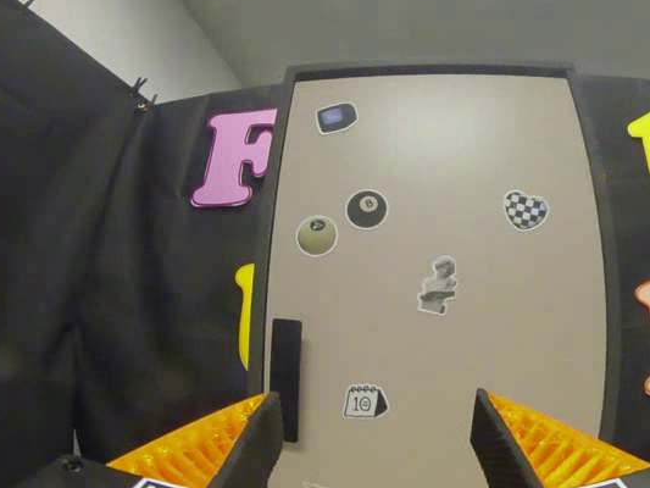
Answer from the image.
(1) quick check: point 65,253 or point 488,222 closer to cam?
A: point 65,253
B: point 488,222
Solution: B
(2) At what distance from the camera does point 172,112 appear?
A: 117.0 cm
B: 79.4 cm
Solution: A
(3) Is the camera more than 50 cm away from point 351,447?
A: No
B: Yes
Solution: A
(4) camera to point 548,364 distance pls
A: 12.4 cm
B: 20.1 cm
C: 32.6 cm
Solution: C
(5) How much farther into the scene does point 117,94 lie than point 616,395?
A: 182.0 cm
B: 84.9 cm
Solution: B
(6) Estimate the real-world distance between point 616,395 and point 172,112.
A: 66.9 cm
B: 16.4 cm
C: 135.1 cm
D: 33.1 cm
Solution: C
